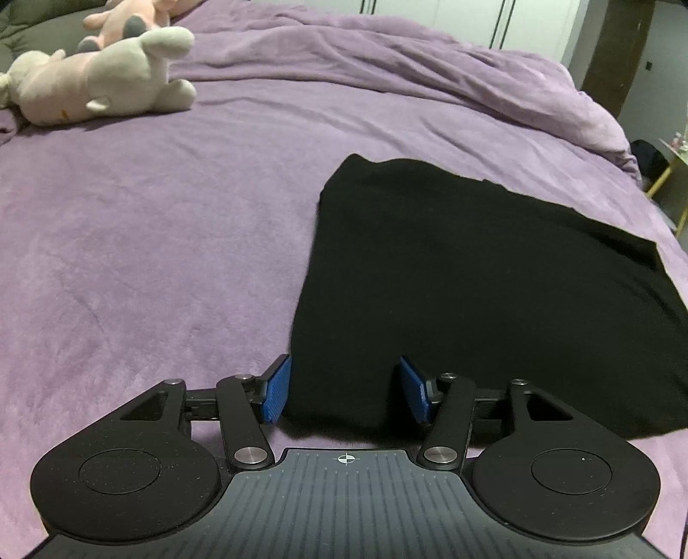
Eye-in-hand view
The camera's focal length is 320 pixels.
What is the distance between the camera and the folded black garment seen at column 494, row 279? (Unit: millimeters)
The camera is 205 mm from the folded black garment seen at column 494, row 279.
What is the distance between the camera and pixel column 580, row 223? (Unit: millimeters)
The camera is 289 mm from pixel column 580, row 223.
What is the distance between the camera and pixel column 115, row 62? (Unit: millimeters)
The camera is 290 mm from pixel column 115, row 62.
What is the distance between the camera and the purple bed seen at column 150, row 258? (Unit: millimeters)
The camera is 199 mm from the purple bed seen at column 150, row 258.
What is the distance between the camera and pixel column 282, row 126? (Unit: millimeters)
The camera is 378 mm from pixel column 282, row 126.
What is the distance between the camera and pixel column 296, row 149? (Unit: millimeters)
The camera is 336 mm from pixel column 296, row 149.
